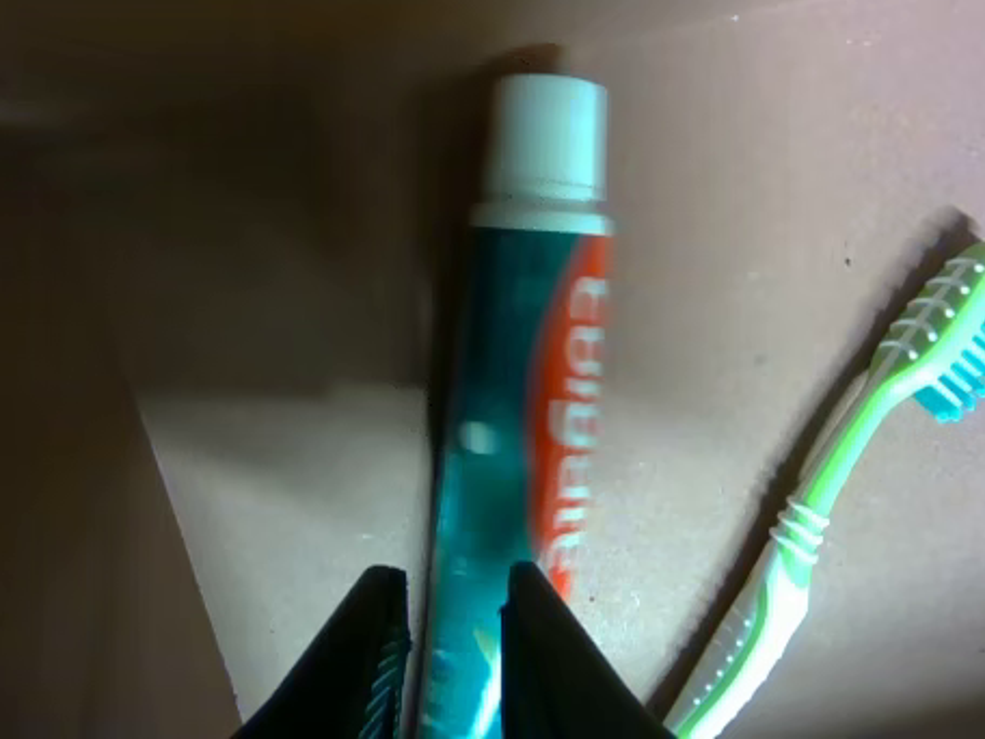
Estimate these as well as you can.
Prompt: In the camera's view, which way, left or right, should the green toothbrush seen at column 962, row 327 be pushed to move it toward the gripper?
Response: Left.

Prompt: A crop window starts centred on the image; to move it farther from the green toothbrush seen at column 962, row 327, should it slide left or right?
Response: Left.

